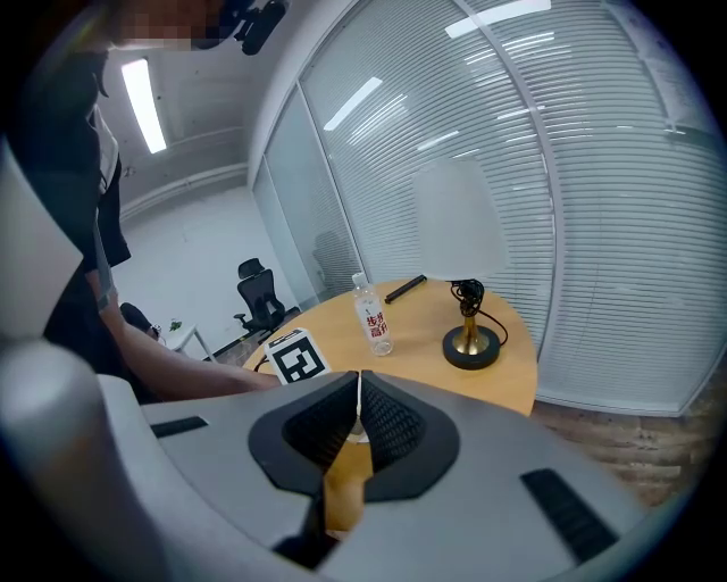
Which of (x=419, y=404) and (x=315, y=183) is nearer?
(x=419, y=404)

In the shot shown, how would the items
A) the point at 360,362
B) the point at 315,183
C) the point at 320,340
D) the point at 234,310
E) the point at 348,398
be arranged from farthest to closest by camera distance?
the point at 234,310 → the point at 315,183 → the point at 320,340 → the point at 360,362 → the point at 348,398

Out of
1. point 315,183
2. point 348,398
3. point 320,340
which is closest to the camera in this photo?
point 348,398

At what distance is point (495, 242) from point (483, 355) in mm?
232

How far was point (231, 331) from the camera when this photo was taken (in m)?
2.518

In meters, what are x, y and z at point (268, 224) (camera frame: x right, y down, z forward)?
(-1.513, -1.038, 2.433)

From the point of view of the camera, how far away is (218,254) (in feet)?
7.591

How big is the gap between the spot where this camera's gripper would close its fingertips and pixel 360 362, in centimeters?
37.4

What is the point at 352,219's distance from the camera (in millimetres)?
1109

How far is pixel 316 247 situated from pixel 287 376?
1.571 meters

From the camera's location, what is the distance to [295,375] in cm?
19.5

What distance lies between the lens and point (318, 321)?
2.602 feet

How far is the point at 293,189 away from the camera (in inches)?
57.64

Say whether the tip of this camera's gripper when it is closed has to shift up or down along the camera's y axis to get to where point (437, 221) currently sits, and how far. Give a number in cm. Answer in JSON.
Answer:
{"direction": "up", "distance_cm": 15.4}

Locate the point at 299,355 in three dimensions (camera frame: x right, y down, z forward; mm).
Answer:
(-84, 86, 209)

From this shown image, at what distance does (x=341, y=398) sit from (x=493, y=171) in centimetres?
79.7

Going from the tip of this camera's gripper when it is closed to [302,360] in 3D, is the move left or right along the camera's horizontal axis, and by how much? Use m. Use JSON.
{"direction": "left", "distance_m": 0.072}

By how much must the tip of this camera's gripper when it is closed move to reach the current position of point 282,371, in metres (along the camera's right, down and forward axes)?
(-0.095, 0.049, 0.085)

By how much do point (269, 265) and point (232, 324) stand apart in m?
1.239

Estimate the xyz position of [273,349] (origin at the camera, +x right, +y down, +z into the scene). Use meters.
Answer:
(-0.115, 0.077, 0.198)

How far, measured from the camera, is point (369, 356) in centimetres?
46.2

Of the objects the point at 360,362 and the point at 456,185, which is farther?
the point at 360,362

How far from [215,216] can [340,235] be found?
2.593 meters

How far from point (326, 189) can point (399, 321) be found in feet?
3.576

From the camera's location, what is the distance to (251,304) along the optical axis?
6.001ft

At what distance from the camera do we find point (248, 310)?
2.661 metres

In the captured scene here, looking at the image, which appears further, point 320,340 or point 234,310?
point 234,310
